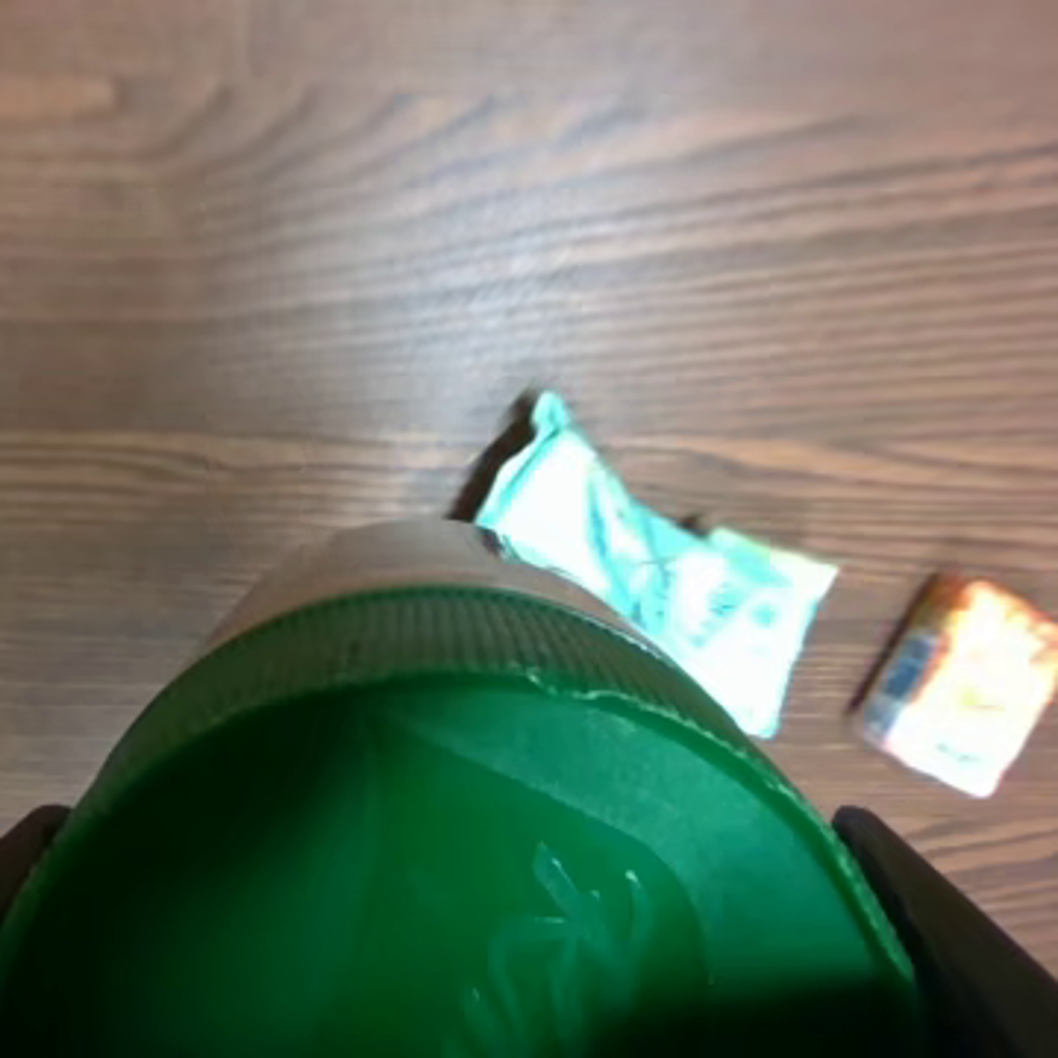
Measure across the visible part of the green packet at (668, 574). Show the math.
Real size ≈ 13.3 cm
Edges: (499, 470), (797, 653)
Size in pixels = √((797 - 499)² + (653 - 470)²) = 350 px
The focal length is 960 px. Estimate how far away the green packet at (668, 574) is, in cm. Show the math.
Depth = focal length · real size / size in pixels = 960 · 13.3 / 350 = 36.5 cm
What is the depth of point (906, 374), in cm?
37.1
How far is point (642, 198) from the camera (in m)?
0.349
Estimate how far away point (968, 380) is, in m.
0.374
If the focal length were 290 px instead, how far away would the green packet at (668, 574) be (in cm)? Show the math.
Depth = focal length · real size / size in pixels = 290 · 13.3 / 350 = 11.0 cm
